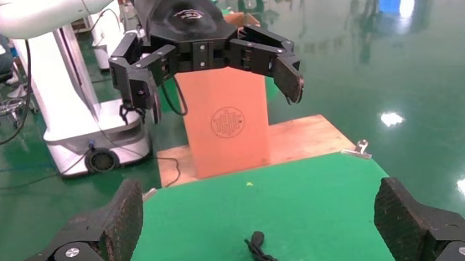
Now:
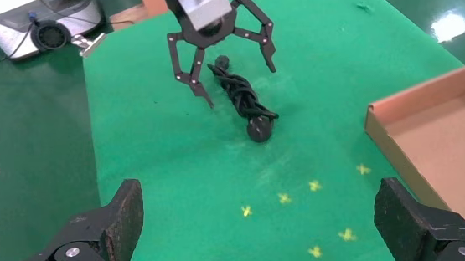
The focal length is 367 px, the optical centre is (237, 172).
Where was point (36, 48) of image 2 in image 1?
[86, 169]
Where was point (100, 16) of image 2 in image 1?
[149, 150]
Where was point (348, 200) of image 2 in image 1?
out of view
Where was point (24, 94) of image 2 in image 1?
[64, 208]
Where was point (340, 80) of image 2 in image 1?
out of view
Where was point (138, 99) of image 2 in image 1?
[174, 260]
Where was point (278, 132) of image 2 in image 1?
out of view
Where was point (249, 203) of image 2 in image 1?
out of view
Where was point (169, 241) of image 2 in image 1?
out of view
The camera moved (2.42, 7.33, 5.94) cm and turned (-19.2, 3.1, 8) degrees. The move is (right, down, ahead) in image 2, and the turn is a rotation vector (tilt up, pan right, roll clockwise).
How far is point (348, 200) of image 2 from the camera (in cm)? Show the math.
Match in image 1: out of view, so can't triangulate
Depth by eye ~ 45.8 cm
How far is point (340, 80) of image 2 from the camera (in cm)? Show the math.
Match in image 1: out of view, so can't triangulate
Depth by eye ~ 55.6 cm
